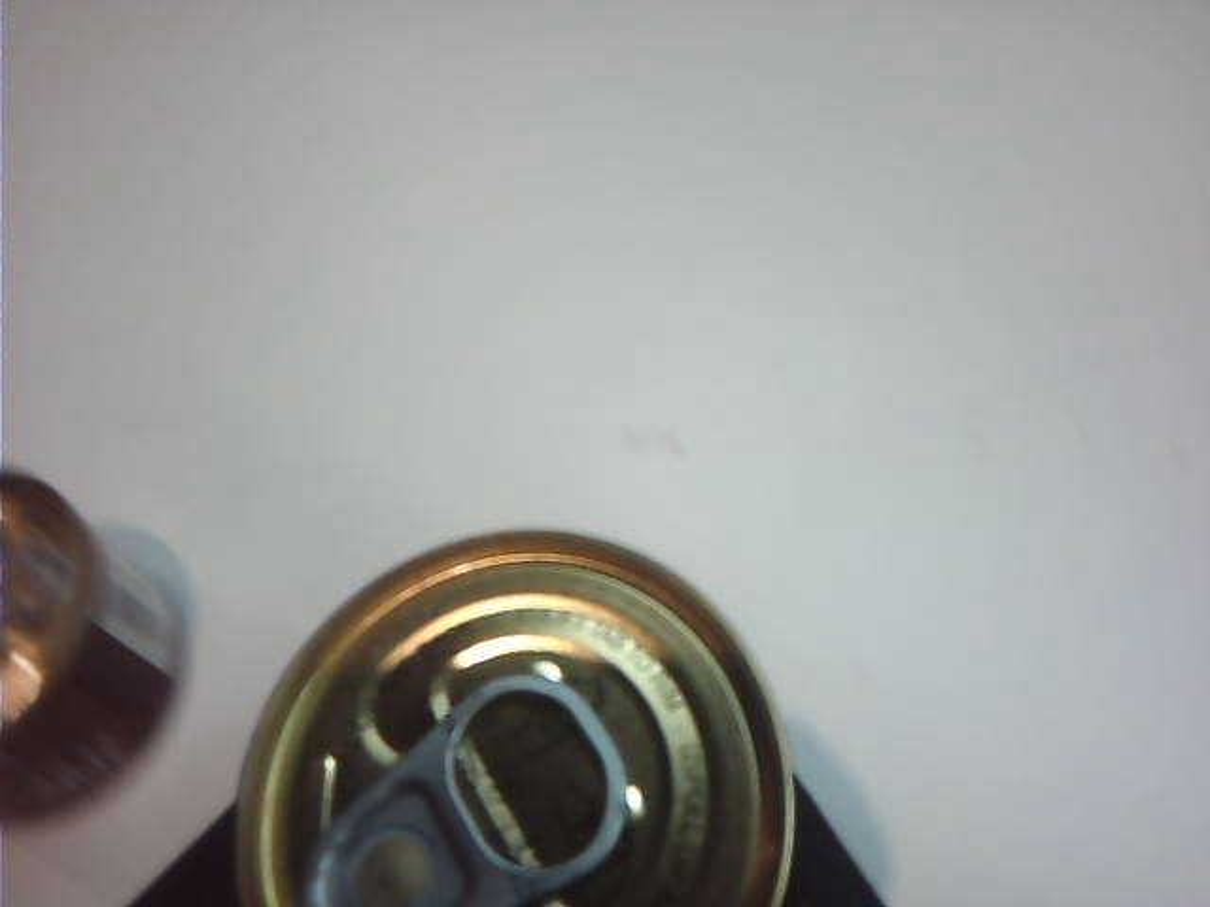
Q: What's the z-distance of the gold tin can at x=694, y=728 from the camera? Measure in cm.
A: 8.7 cm
